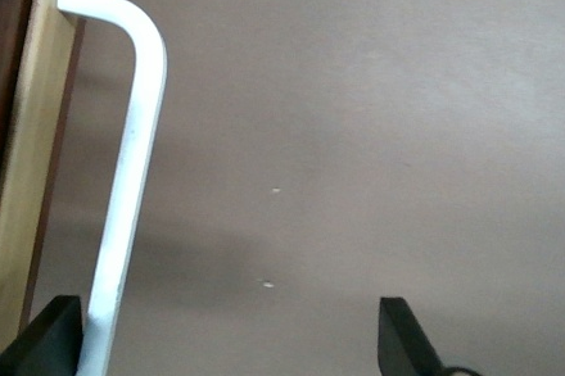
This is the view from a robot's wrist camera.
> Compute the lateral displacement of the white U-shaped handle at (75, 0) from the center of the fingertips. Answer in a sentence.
The left/right gap between the gripper fingers and the white U-shaped handle at (75, 0) measures 42 mm left.
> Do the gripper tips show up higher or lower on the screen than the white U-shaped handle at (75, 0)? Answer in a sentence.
In the picture, the gripper tips appear lower than the white U-shaped handle at (75, 0).
